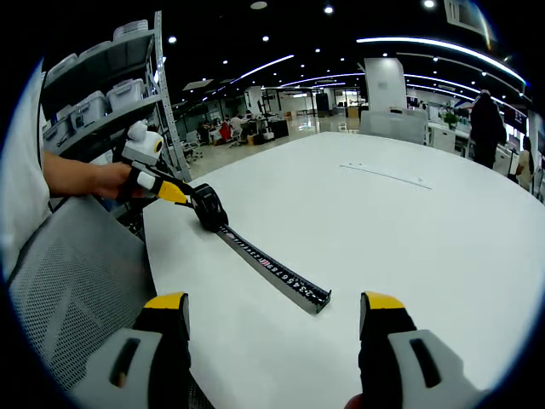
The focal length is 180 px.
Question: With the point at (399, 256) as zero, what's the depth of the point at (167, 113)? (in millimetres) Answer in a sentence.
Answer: Depth-wise, the point at (167, 113) exceeds the point at (399, 256) by 606 mm.

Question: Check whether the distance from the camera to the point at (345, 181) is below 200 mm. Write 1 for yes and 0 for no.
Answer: 0

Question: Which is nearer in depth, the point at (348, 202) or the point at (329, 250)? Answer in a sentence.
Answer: The nearer to the camera, of the point at (348, 202) and the point at (329, 250), is the point at (329, 250).

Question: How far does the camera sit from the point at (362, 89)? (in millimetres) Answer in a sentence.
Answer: Measured from the camera, the point at (362, 89) is 4472 mm away.

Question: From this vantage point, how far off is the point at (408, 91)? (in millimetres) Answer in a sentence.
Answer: The distance between the lens and the point at (408, 91) is 3463 mm.

